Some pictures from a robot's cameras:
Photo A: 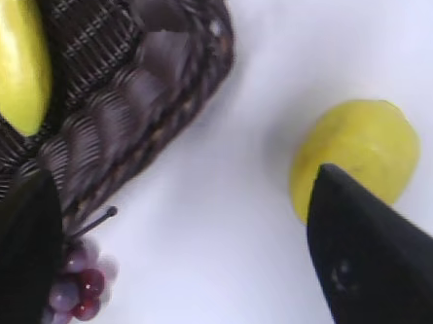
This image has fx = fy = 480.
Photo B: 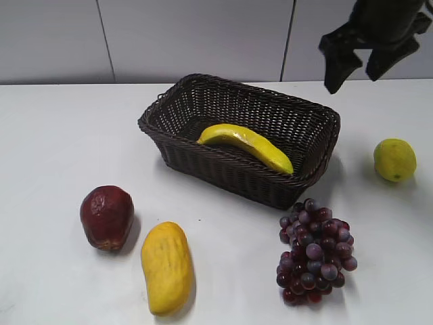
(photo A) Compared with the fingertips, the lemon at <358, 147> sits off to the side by 0.088m to the right.
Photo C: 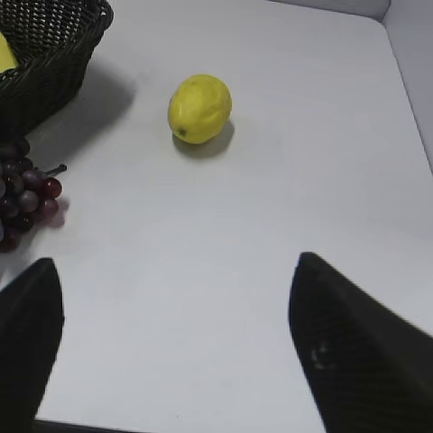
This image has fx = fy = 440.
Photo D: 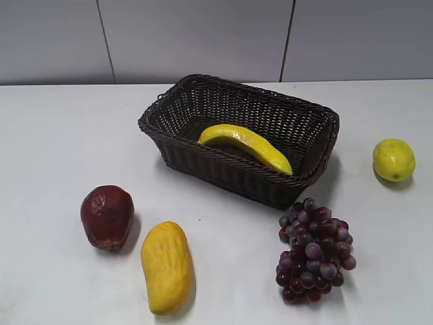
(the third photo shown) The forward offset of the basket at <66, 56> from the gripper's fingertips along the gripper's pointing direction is 0.301m.
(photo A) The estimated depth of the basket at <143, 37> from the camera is 0.258m.
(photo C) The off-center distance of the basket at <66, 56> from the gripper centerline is 0.091m to the left.
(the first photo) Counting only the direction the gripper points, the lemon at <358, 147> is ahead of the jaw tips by 0.112m.
